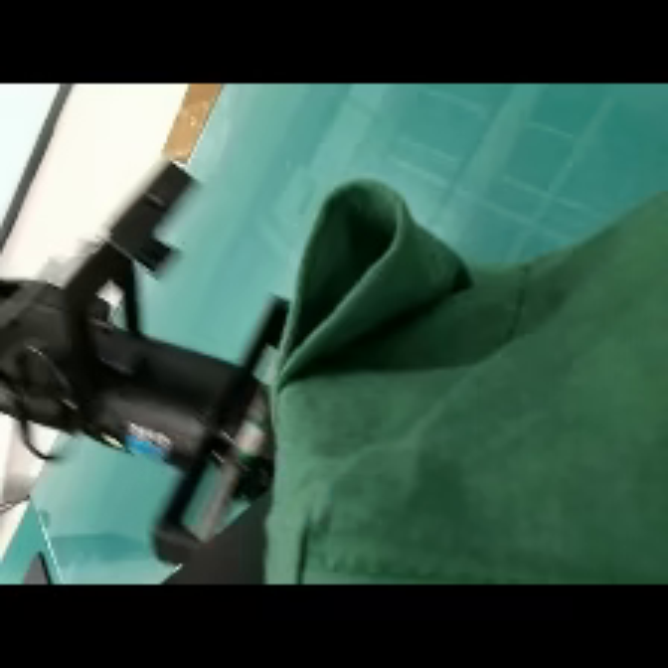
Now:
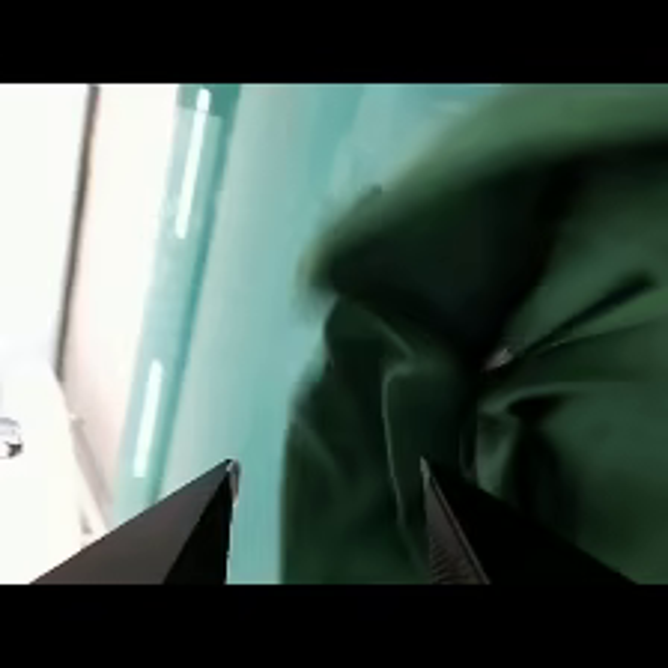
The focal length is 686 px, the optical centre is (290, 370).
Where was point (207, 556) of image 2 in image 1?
on the gripper
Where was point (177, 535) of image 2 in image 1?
on the gripper
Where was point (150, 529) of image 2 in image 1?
on the gripper
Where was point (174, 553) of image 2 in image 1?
on the gripper
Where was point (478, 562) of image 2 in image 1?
on the gripper
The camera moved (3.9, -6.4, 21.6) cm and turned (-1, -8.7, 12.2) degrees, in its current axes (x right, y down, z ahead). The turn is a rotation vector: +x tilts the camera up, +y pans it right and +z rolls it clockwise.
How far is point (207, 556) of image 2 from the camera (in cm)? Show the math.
Match in image 1: it moves with the camera, so can't triangulate
Estimated depth ≈ 13.5 cm
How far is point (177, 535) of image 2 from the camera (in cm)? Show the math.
Match in image 1: it moves with the camera, so can't triangulate
Estimated depth ≈ 12.0 cm
